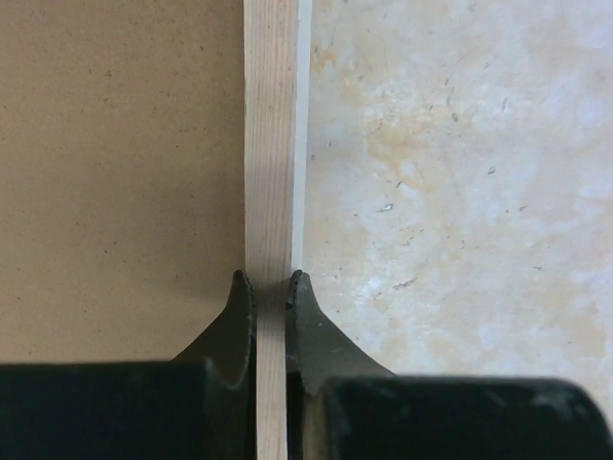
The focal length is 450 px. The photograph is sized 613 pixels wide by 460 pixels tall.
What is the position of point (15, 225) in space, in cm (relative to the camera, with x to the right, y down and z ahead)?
(-13.5, -0.2, 19.7)

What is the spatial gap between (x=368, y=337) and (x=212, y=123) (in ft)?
0.417

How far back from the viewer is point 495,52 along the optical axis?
0.586 ft

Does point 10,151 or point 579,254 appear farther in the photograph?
point 579,254

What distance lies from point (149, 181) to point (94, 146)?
2.7cm

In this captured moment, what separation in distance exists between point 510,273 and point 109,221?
0.609 ft

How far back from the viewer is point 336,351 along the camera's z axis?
0.275 feet

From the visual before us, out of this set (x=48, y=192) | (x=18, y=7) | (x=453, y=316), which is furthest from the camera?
(x=453, y=316)

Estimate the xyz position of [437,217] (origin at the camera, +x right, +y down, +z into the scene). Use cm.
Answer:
(5.8, -0.6, 20.2)

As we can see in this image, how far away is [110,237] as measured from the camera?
198 millimetres

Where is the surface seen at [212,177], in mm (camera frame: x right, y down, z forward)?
(-41, -23, 190)

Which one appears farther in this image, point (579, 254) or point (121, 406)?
point (579, 254)

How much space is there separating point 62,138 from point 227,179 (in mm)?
74

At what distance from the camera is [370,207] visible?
7.90 inches

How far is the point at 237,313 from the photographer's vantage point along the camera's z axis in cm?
10.4

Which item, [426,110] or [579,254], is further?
[579,254]

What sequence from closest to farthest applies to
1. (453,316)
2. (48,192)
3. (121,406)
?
(121,406), (48,192), (453,316)

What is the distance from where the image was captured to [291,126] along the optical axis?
5.03 inches

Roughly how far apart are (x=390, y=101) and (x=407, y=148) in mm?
21

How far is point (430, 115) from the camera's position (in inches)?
7.36

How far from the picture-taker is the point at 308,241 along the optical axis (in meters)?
0.205

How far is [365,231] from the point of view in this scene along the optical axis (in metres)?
0.204

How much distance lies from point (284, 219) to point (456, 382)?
104 mm
